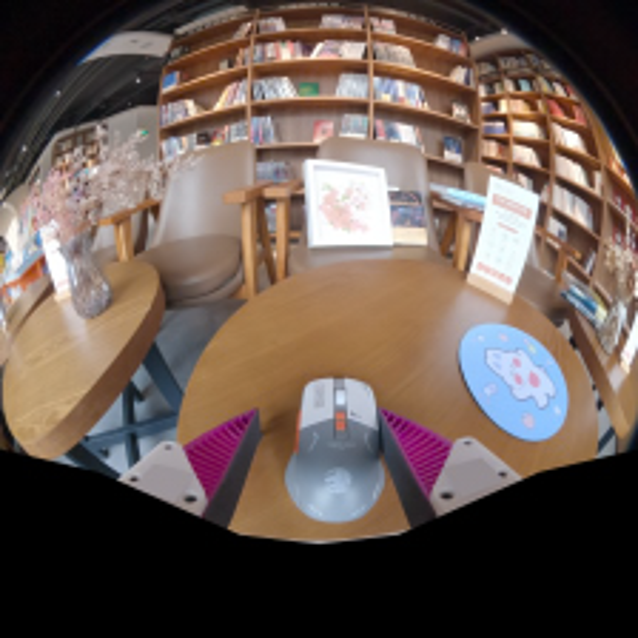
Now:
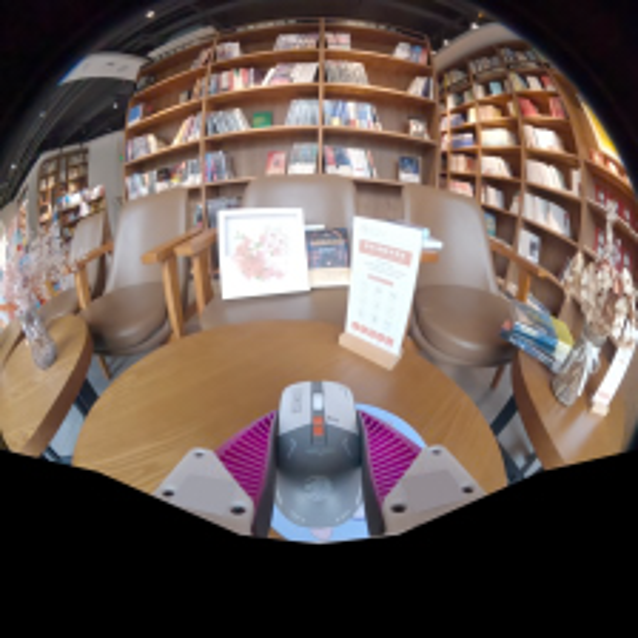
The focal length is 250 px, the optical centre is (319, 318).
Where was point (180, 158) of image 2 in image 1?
[222, 122]
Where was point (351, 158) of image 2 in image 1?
[400, 132]
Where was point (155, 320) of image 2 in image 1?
[229, 267]
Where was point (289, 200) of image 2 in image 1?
[367, 160]
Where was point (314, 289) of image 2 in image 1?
[396, 245]
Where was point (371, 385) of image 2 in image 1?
[503, 314]
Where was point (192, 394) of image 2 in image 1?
[359, 316]
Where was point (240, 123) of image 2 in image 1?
[288, 91]
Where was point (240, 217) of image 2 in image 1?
[327, 169]
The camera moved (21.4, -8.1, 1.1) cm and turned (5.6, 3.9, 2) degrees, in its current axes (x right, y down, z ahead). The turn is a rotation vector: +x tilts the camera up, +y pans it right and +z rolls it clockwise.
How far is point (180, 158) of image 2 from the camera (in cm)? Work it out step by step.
Same point in image 1: (222, 122)
Lens distortion: too large to triangulate
Estimated depth ~ 152.6 cm
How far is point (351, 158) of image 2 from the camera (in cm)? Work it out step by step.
Same point in image 1: (400, 132)
Lens distortion: too large to triangulate
Estimated depth ~ 146.1 cm
